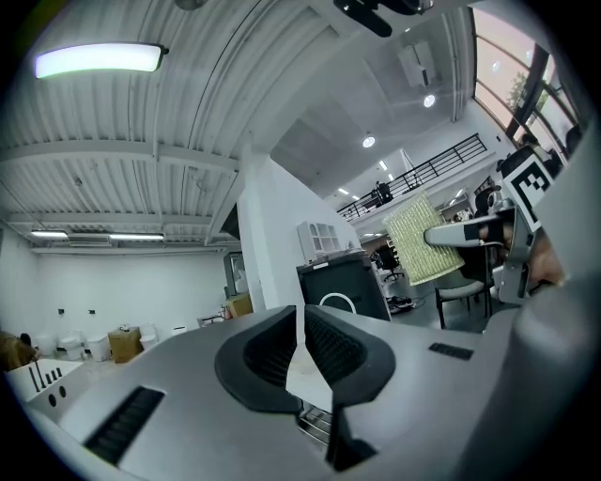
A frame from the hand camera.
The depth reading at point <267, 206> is 121 cm.
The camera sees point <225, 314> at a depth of 192 cm.
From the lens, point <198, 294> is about 336 cm away.
